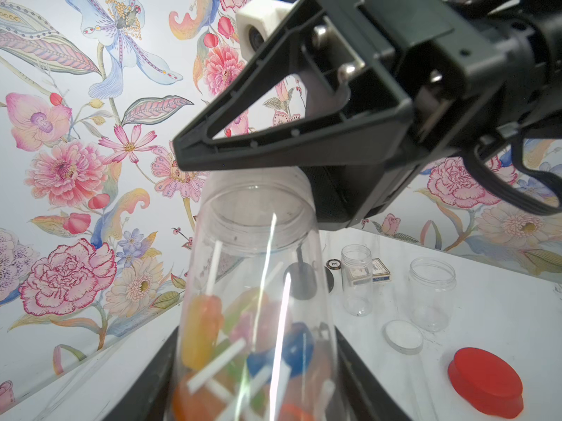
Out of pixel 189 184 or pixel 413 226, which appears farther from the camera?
pixel 413 226

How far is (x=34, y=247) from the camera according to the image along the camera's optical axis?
14.97 inches

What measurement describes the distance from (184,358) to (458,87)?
11.2cm

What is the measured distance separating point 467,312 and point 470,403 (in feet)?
0.548

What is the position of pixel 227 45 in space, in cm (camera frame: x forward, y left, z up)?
(58.9, 14.1, 40.0)

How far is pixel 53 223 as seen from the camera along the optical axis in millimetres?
393

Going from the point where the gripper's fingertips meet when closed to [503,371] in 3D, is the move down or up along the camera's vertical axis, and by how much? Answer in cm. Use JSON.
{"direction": "down", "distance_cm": 14.9}

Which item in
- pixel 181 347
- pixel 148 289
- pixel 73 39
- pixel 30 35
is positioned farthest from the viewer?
pixel 148 289

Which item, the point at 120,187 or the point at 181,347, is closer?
the point at 181,347

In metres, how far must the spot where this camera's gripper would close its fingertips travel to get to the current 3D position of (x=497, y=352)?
0.478

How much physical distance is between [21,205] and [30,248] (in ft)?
0.237

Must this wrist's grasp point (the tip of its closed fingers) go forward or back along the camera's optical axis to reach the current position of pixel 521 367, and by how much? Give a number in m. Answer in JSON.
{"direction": "forward", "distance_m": 0.283}

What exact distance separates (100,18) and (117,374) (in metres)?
0.621

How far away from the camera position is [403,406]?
0.342 metres

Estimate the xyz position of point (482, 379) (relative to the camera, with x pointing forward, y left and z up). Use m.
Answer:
(0.339, -0.257, -0.204)

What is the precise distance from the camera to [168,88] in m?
0.503

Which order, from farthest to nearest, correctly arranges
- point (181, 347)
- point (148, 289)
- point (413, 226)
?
1. point (413, 226)
2. point (148, 289)
3. point (181, 347)

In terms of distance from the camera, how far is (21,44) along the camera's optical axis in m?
0.335

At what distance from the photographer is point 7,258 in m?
0.357

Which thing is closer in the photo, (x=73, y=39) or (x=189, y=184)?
(x=73, y=39)

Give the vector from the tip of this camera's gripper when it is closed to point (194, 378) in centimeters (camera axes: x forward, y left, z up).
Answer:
(-3.3, 1.4, 0.5)

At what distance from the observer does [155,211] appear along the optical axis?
0.520 metres

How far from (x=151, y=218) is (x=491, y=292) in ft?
2.337

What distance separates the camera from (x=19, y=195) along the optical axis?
35.7 centimetres

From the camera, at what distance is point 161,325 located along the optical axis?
19.68 inches

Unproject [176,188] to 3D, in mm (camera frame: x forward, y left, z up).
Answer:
(549, 255, 51)

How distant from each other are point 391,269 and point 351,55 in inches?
23.33
